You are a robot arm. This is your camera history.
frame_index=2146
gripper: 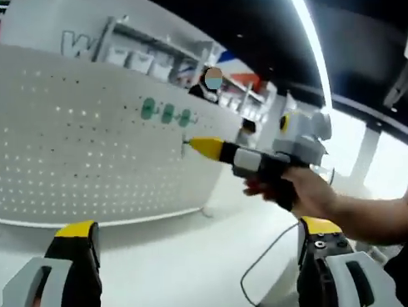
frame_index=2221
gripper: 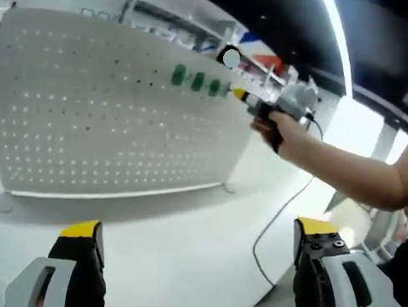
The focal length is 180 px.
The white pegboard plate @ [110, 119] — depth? 289 millimetres
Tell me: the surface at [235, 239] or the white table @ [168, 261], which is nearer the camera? The white table @ [168, 261]
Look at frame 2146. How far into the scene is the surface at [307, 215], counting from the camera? 222 millimetres
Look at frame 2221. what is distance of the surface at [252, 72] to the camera 3392 millimetres
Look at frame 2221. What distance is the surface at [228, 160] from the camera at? 600 millimetres
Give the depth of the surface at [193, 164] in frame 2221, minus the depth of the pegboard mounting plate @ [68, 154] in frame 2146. 243 millimetres
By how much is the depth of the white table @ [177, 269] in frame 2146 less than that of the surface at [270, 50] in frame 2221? 3447 millimetres
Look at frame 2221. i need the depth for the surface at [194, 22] 1961 millimetres
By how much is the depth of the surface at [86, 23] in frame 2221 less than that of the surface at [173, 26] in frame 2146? 2308 millimetres
